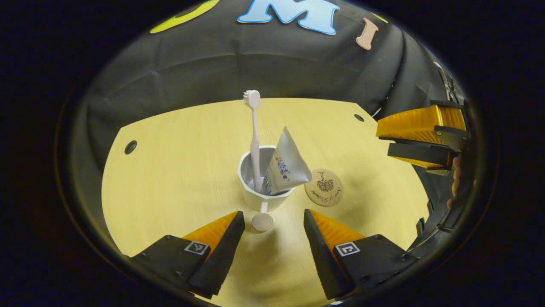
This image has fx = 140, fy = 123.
From the lens, the white cup at 259,197 is about 13.4 cm away.
From the lens, the surface at 344,207 is about 21.8 cm away.
From the lens, the surface at 304,202 is about 21.9 cm away.
